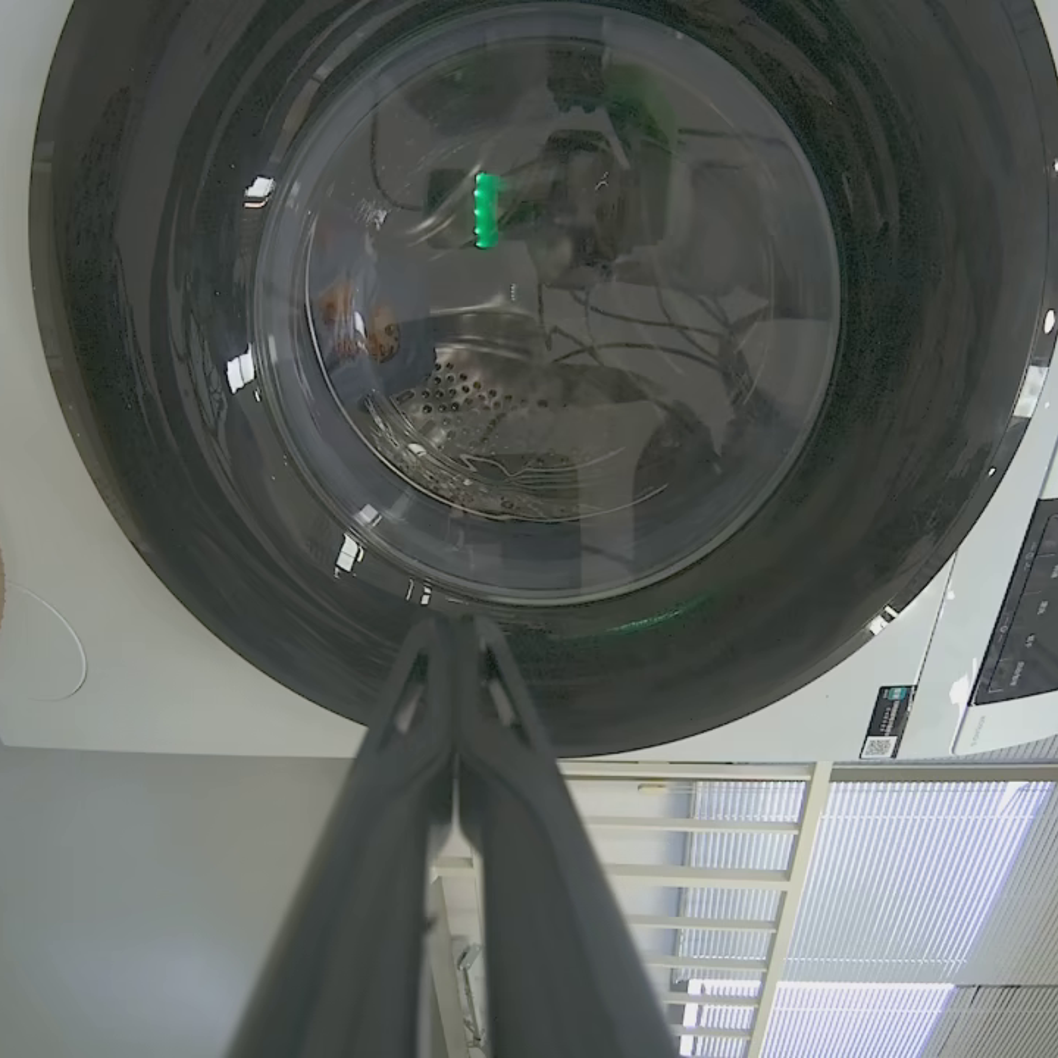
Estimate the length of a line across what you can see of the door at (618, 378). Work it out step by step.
True span ≈ 42.9 cm
Opposite edges: (53, 378), (1024, 378)
Span in the image = 1024 - 53 = 971 px
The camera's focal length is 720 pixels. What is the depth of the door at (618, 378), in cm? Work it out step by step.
Distance from the camera = focal length * true span / span in the image = 720 * 42.9 / 971 = 31.8 cm
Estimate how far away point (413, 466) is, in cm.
39.7
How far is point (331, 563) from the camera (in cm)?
38.3
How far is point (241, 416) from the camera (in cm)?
35.1
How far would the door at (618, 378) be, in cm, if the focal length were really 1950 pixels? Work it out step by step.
Distance from the camera = focal length * true span / span in the image = 1950 * 42.9 / 971 = 86.2 cm
